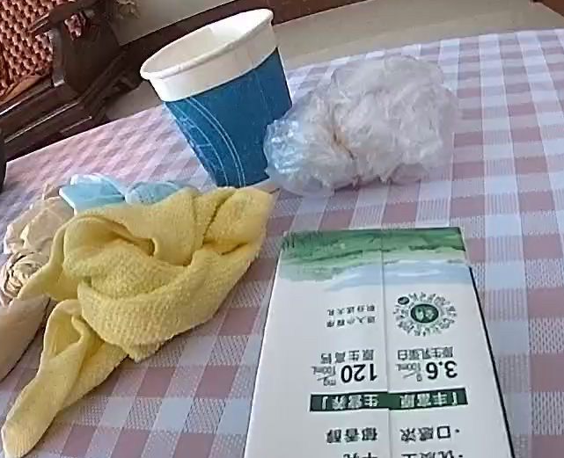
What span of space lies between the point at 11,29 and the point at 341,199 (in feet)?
8.854

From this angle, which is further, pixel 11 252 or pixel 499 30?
pixel 499 30

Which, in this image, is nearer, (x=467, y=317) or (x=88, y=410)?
(x=467, y=317)

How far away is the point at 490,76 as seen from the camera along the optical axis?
316 millimetres

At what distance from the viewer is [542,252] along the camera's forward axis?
0.596 ft

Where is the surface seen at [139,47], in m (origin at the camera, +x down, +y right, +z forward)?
(-0.946, -0.749, 2.620)

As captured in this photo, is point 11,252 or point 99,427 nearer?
point 99,427

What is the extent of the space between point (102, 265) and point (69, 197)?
0.073m

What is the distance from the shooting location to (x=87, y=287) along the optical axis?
0.667 ft

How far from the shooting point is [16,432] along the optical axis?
19.6 centimetres

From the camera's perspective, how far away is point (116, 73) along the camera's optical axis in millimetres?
2393

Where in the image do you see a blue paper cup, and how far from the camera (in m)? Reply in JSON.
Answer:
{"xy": [224, 101], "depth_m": 0.248}

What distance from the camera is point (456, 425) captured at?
9.4 cm

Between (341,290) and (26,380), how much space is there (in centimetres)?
18.9

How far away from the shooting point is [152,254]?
20.2 cm

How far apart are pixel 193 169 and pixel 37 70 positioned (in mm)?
2380

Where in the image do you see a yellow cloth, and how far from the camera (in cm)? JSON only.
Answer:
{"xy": [145, 294], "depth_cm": 19.3}

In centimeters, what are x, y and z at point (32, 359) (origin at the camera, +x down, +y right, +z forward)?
(6.0, -13.1, 25.2)

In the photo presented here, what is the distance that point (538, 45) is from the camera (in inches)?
13.24
